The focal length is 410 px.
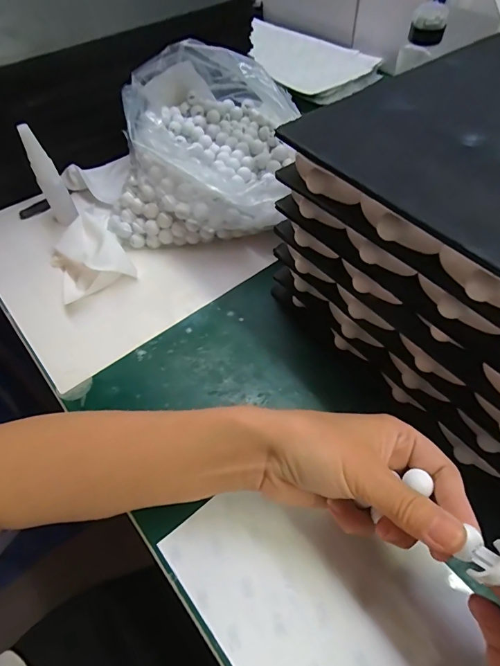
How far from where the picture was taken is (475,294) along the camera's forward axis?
8.20 inches

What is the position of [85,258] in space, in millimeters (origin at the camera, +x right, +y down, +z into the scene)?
(-163, -74, 405)

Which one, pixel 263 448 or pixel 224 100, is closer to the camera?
pixel 263 448

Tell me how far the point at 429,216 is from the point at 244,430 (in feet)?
0.50

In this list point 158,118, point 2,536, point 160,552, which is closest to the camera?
point 160,552

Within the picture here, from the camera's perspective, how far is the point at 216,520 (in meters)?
0.28

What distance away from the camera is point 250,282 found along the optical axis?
1.378 ft

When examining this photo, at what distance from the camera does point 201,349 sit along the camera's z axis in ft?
1.21

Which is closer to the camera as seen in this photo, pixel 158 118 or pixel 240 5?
pixel 158 118

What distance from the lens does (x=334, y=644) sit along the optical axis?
0.24 m

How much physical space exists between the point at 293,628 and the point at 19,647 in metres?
0.29

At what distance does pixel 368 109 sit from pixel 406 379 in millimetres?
193

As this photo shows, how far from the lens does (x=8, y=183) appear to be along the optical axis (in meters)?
0.45

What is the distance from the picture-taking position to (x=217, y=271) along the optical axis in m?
0.42

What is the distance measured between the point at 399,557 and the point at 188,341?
0.23 meters

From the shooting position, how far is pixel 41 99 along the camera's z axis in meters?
0.44

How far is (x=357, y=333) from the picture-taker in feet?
1.07

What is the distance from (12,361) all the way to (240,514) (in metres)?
0.96

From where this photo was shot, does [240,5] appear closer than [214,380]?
No

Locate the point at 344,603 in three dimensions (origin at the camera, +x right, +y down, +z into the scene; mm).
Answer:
(58, 167, 252)

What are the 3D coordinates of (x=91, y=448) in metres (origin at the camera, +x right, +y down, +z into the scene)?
(-0.099, 0.073, 0.256)

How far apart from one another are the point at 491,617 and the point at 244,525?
0.477 feet

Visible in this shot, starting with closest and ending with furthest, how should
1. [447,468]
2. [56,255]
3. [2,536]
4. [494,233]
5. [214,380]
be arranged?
[494,233], [447,468], [214,380], [56,255], [2,536]
